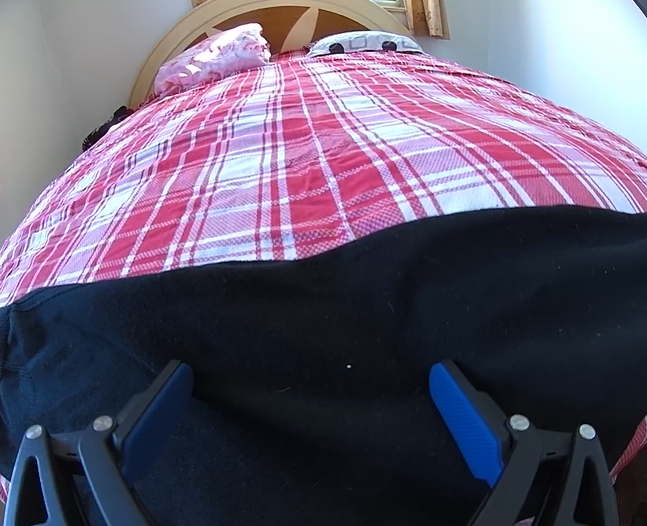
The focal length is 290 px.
(1) Relative to the spot at column 439, row 495, how far back does the spot at column 477, row 297 sit, in mm?
Solution: 46
(2) what depth is the spot at column 437, row 423 at
I need it in mm.
Solution: 88
(3) How far do you reckon the spot at column 477, row 297 is from the spot at column 229, row 351, in mm?
Solution: 111
(4) Give the depth of the spot at column 316, row 222 relative to the camera. I need it in mm.
Solution: 188
(5) Guess how far the spot at column 112, row 346 is from the lens. I need it in mm.
Solution: 120
